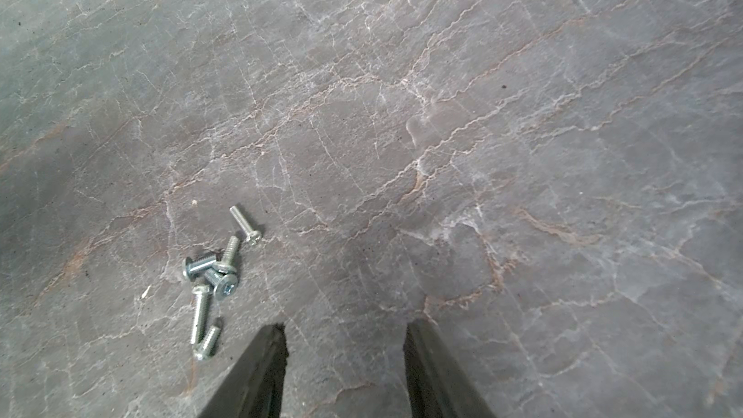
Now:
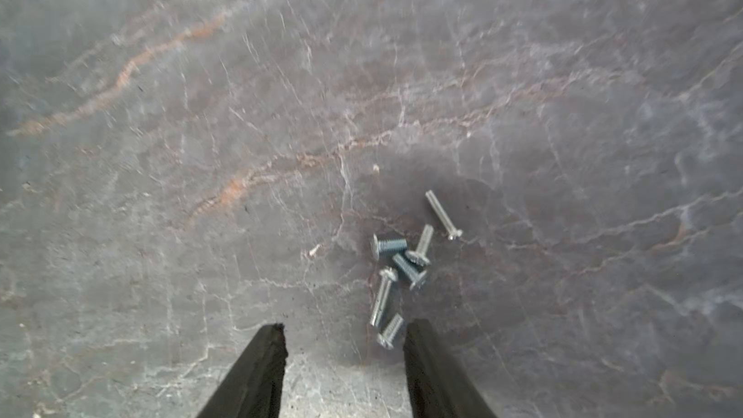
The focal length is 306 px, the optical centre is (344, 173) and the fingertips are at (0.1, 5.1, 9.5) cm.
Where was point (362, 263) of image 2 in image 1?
[187, 289]
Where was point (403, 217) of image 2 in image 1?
[217, 237]
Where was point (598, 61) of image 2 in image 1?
[346, 72]
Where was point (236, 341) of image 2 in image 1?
[74, 410]
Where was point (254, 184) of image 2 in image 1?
[94, 249]
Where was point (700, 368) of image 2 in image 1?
[450, 285]
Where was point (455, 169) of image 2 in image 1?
[255, 183]
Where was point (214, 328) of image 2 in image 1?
[55, 404]
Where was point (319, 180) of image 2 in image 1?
[148, 228]
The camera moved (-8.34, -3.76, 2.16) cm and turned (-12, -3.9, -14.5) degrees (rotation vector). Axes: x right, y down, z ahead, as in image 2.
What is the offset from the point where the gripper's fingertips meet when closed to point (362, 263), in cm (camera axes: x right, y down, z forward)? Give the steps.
In image 1: (187, 289)
Lens distortion: small
With the camera's turn undone = (187, 289) rotated by (12, 3.9, 14.5) degrees = (204, 182)
Disparity in x = 204 - 362 = -158 px
Pixels from centre = 204 - 344 = -140 px
Depth = (focal length × move right - pixels from centre × move ahead) / disparity = (306 × (-8.34) - (-140) × 2.16) / (-158) = (-2552.04 - (-302.4)) / (-158) = -2249.64 / (-158) = 14.2 cm
Right of the camera ≈ 0.9 cm
Down from the camera ≈ 3.9 cm
From the fingertips = (right, down, depth) - fingertips = (0.9, 3.9, 14.2) - (0.1, 5.1, 9.5) = (0.8, -1.2, 4.7) cm
Between the fingers? no
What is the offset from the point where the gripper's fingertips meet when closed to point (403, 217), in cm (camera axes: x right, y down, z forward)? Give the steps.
In image 1: (217, 237)
Lens distortion: small
With the camera's turn undone = (217, 237) rotated by (12, 3.9, 14.5) degrees = (238, 142)
Disparity in x = 238 - 403 = -165 px
Pixels from centre = 238 - 344 = -106 px
Depth = (focal length × move right - pixels from centre × move ahead) / disparity = (306 × (-8.34) - (-106) × 2.16) / (-165) = (-2552.04 - (-228.96)) / (-165) = -2323.08 / (-165) = 14.1 cm
Right of the camera = (x - centre x) × depth / focal length = (403 - 344) × 14.1 / 306 = 2.7 cm
Down from the camera = (y - centre y) × depth / focal length = (217 - 173) × 14.1 / 306 = 2.0 cm
From the fingertips = (right, down, depth) - fingertips = (2.7, 2.0, 14.1) - (0.1, 5.1, 9.5) = (2.6, -3.1, 4.6) cm
Between the fingers? no
